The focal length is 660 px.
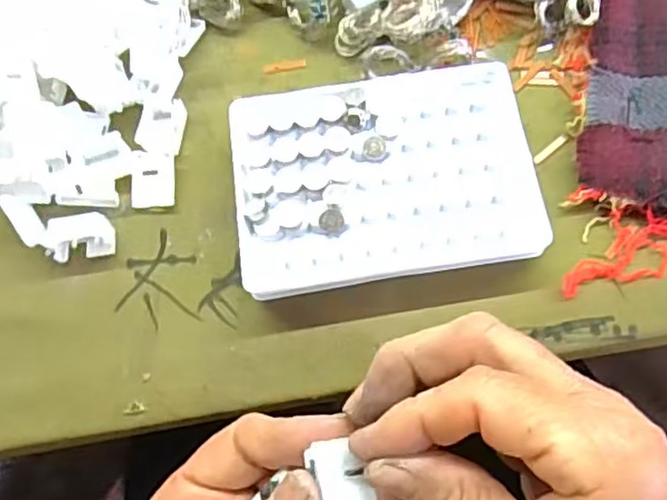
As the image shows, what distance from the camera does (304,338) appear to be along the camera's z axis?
283 millimetres

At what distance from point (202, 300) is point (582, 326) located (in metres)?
0.17

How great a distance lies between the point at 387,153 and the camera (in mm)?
290

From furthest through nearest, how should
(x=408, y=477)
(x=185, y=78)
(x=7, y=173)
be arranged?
(x=185, y=78), (x=7, y=173), (x=408, y=477)

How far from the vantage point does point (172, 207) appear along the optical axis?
31.5cm

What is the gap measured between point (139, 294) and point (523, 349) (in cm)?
18.1

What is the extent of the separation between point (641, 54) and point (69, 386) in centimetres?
30.0

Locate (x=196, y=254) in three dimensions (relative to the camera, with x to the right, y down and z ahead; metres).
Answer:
(-0.062, 0.002, 0.305)

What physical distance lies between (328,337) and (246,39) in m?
0.17

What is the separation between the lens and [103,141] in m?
0.33

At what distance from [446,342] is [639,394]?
0.90 metres

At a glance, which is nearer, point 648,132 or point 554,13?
point 648,132

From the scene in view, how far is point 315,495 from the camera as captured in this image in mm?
194

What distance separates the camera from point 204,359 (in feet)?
0.94

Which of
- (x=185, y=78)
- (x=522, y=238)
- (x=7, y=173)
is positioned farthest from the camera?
(x=185, y=78)

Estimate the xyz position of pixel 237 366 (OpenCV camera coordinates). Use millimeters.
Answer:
(-40, 49, 284)

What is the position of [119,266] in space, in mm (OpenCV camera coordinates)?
(-96, 8, 306)

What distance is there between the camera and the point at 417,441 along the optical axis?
0.18 metres

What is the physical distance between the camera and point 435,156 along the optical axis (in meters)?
0.29

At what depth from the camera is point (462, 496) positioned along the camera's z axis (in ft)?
0.60

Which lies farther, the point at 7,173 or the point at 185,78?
the point at 185,78

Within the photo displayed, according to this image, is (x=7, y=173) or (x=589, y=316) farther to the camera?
(x=7, y=173)

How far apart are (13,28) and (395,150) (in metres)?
0.19
